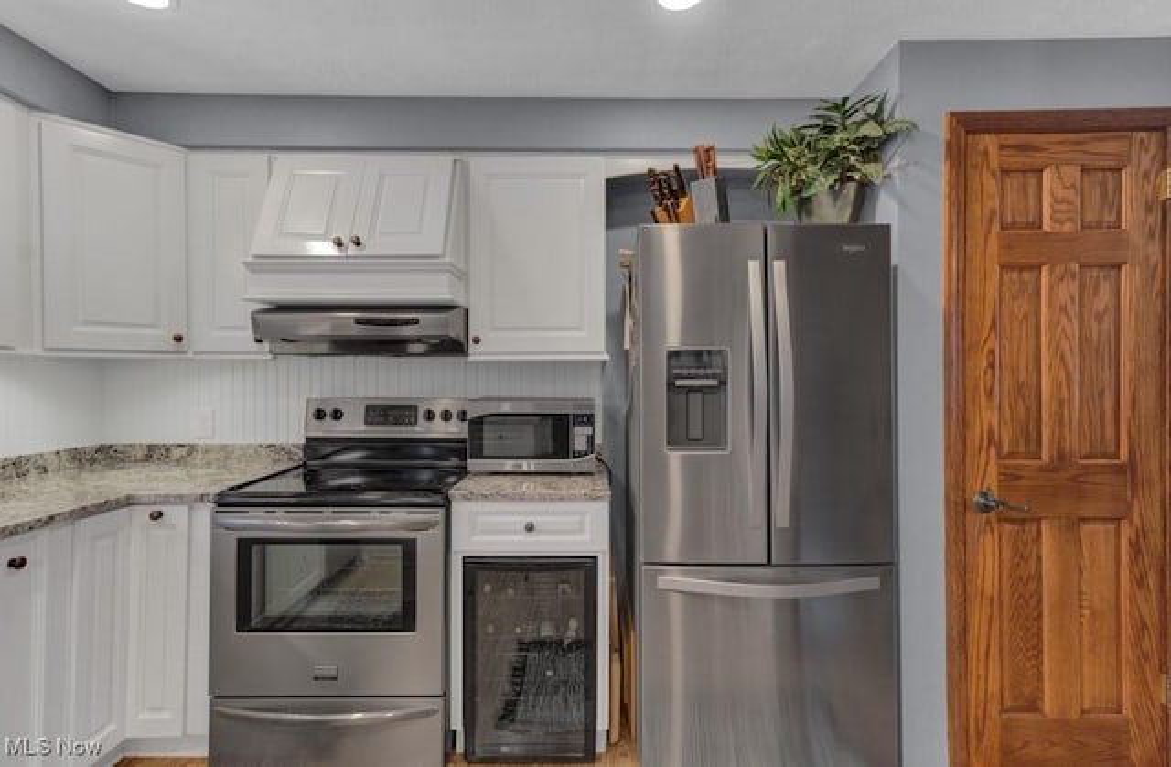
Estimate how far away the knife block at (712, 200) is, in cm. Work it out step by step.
Edges: (709, 176), (709, 223)
Real size ~ 15.6 cm
Size in the image = 223 - 176 = 47 px
Focal length ~ 640 px
Distance = focal length * real size / size in the image = 640 * 15.6 / 47 = 212.4 cm
